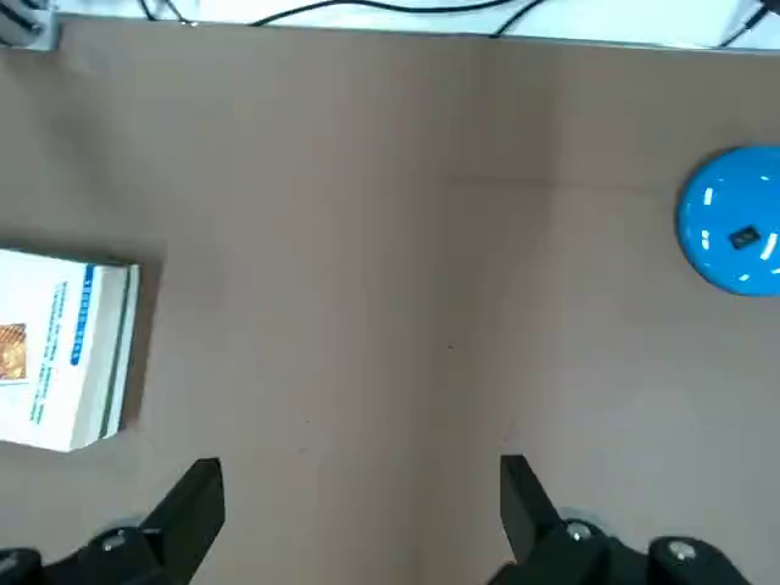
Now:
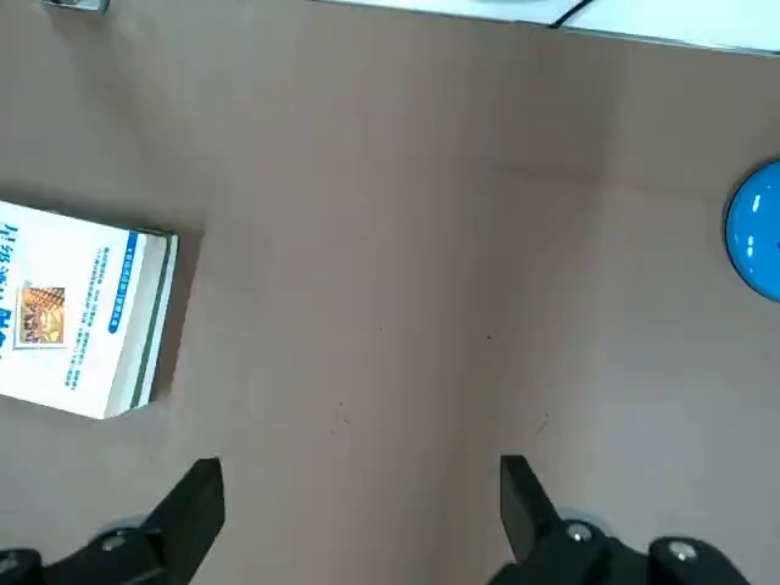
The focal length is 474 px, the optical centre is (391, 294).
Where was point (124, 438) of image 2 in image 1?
[96, 468]
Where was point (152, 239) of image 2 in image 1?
[111, 270]
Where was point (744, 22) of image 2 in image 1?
[681, 21]
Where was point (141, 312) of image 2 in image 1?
[104, 343]
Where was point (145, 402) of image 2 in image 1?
[114, 432]
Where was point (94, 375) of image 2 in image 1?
[58, 409]
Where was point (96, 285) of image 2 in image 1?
[57, 320]
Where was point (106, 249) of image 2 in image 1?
[64, 283]
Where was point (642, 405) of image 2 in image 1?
[609, 405]
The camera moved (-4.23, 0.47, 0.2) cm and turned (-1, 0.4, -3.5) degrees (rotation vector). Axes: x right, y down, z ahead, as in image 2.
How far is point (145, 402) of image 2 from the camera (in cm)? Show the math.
Match in image 1: (114, 432)
Lens distortion: small
With the camera's turn undone = (114, 432) rotated by (1, -0.4, 3.5) degrees = (103, 406)
Disparity in x = 103 - 145 = -42 px
Pixels from centre = 103 - 391 = -288 px
Depth = (focal length · move right - pixels from centre · move ahead) / disparity = (474 · (-4.23) - (-288) · 0.2) / (-42) = (-2005.02 - (-57.6)) / (-42) = -1947.42 / (-42) = 46.4 cm
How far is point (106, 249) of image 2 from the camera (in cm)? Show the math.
Match in image 1: (64, 283)
Lens distortion: small
With the camera's turn undone = (64, 283) rotated by (1, -0.4, 3.5) degrees = (60, 254)
Disparity in x = 60 - 106 = -46 px
Pixels from centre = 60 - 391 = -331 px
Depth = (focal length · move right - pixels from centre · move ahead) / disparity = (474 · (-4.23) - (-331) · 0.2) / (-46) = (-2005.02 - (-66.2)) / (-46) = -1938.82 / (-46) = 42.1 cm
